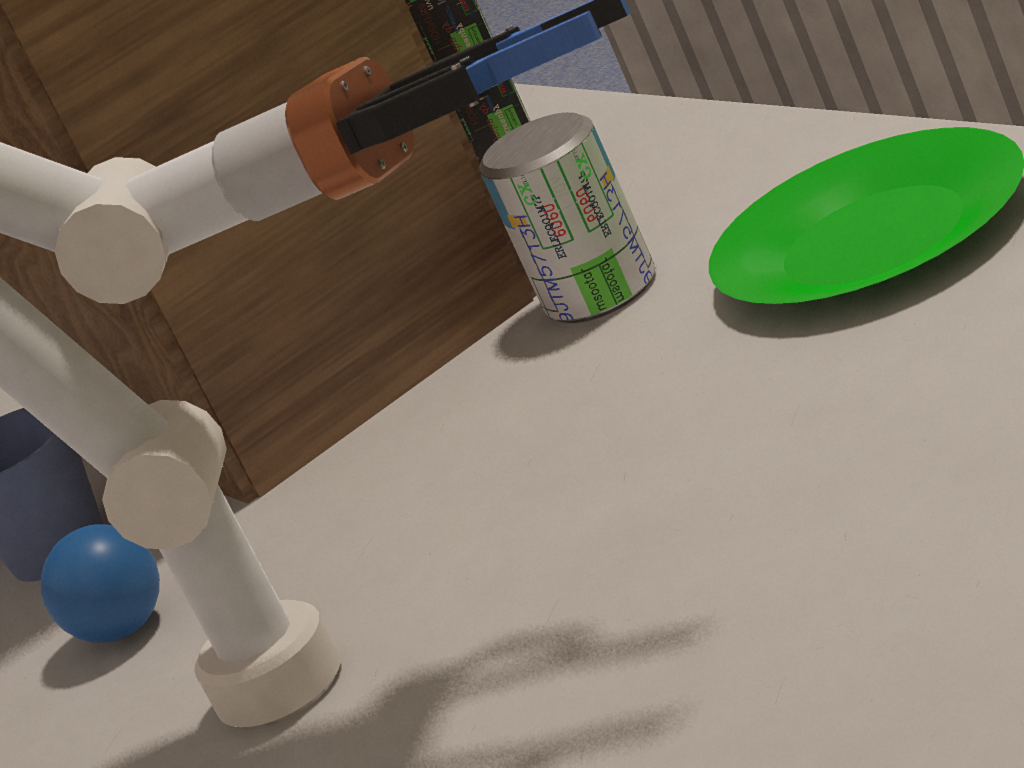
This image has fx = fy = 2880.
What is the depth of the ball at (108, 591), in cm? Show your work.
Physical size ≈ 6.5 cm
Opposite edges: (50, 554), (148, 617)
Size in the image = √((148 − 50)² + (617 − 554)²) = 117 px
Depth = focal length × physical size ÷ size in the image = 2880 × 6.5 ÷ 117 = 160.0 cm
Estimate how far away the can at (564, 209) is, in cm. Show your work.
Physical size ≈ 12.6 cm
Opposite edges: (525, 124), (611, 311)
Size in the image = √((611 − 525)² + (311 − 124)²) = 206 px
Depth = focal length × physical size ÷ size in the image = 2880 × 12.6 ÷ 206 = 176.2 cm
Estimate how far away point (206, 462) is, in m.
1.44
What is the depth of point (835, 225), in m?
1.72
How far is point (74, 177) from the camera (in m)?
1.41
